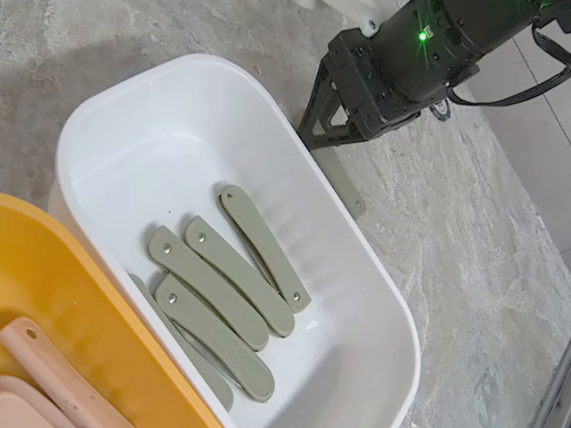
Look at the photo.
What's the z-distance of the point at (189, 185) from the camera?
approx. 362 mm
What's the z-distance of the point at (178, 390) from the camera?
approx. 243 mm
What's the z-distance of the point at (63, 85) from the camera?
approx. 333 mm
What's the z-distance of the point at (369, 61) from the camera?
approx. 380 mm
What's the z-distance of the point at (227, 174) from the camera?
approx. 388 mm
What's the z-distance of the point at (480, 406) from the camera?
approx. 477 mm
Report the depth value at the point at (142, 357).
approx. 244 mm
How far is the point at (189, 185) located from the point at (369, 61)?
approx. 147 mm
